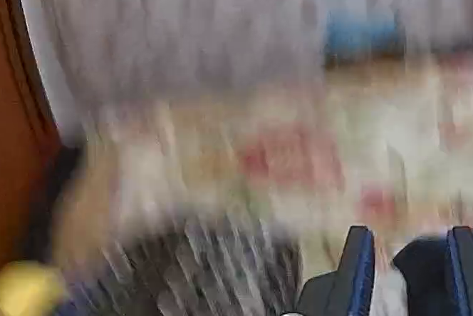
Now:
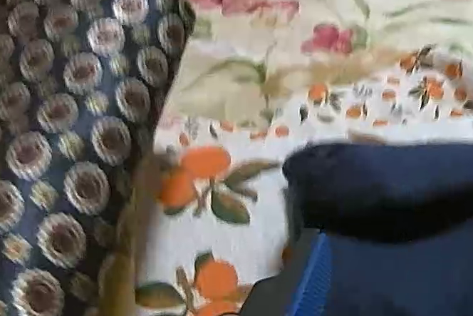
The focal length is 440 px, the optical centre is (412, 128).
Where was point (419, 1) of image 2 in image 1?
[446, 149]
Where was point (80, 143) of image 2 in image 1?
out of view
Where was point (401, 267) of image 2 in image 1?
out of view
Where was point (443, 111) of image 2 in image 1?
out of view
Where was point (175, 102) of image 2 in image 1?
hidden
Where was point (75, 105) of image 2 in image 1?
out of view
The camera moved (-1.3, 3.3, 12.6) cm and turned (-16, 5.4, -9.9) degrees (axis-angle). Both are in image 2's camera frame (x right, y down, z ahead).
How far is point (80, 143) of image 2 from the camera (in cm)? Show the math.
In image 1: out of view, so can't triangulate
Depth ≈ 10.9 cm
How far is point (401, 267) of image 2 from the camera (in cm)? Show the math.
In image 1: out of view, so can't triangulate
Depth ≈ 16.2 cm
